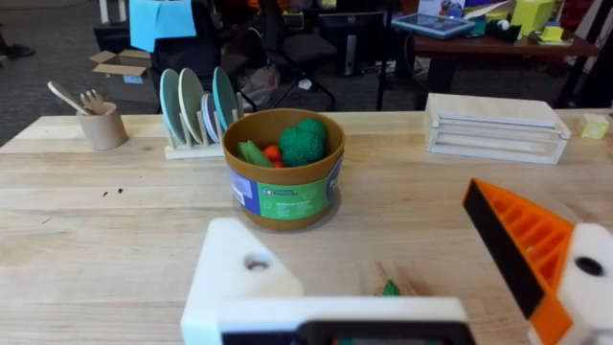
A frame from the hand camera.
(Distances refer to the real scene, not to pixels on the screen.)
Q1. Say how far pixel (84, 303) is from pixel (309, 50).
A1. ~2.27 meters

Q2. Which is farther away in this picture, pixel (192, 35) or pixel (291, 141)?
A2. pixel (192, 35)

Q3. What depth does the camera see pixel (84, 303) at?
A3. ~0.34 meters

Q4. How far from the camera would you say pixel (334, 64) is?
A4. ~3.42 meters

